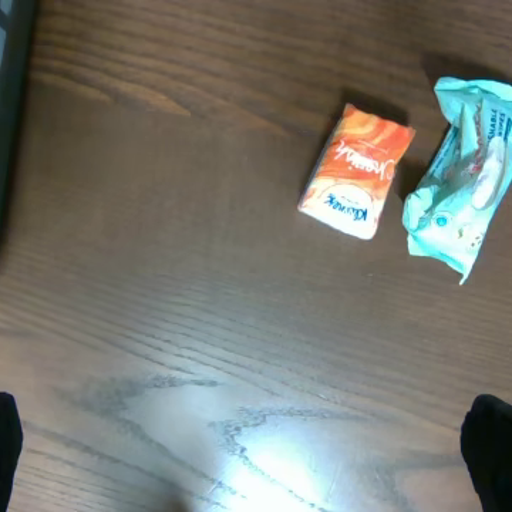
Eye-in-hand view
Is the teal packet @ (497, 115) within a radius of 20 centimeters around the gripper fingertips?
No
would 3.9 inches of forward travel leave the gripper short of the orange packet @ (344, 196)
Yes
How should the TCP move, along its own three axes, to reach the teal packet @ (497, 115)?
15.1 centimeters to the right, 2.8 centimeters up, 20.8 centimeters forward
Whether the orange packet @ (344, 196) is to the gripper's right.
Yes
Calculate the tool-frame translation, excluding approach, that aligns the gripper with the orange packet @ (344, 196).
6.6 centimeters to the right, 2.1 centimeters down
